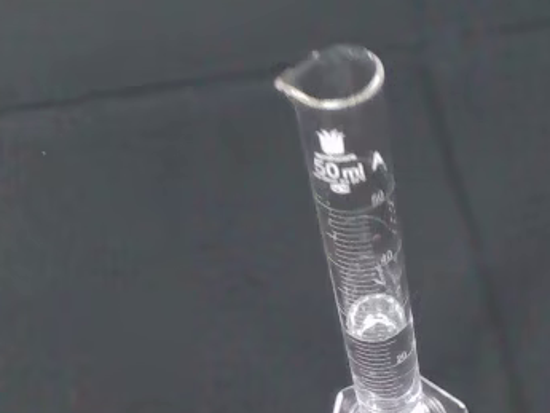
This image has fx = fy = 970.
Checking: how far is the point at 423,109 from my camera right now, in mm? 554 millimeters
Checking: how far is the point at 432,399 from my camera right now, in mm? 414 millimeters
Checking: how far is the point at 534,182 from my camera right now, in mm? 500 millimeters
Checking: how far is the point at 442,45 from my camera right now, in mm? 592 millimeters
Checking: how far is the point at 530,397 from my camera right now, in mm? 415 millimeters
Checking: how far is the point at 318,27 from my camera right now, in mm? 627 millimeters
